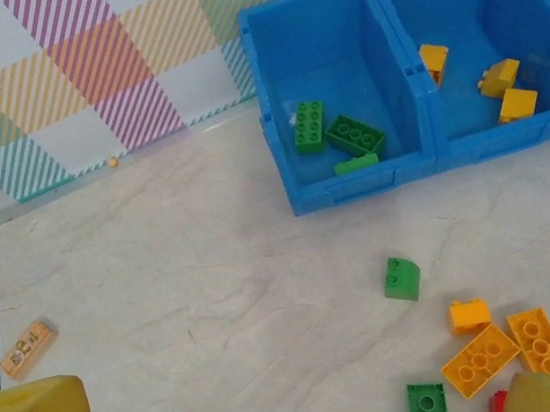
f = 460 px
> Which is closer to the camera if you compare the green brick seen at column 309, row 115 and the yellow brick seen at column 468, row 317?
yellow brick
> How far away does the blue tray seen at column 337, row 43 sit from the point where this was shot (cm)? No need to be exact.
57
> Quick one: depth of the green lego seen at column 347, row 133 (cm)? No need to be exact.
52
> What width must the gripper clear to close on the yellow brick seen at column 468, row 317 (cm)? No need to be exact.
3
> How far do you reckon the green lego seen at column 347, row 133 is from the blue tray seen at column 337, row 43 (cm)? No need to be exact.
13
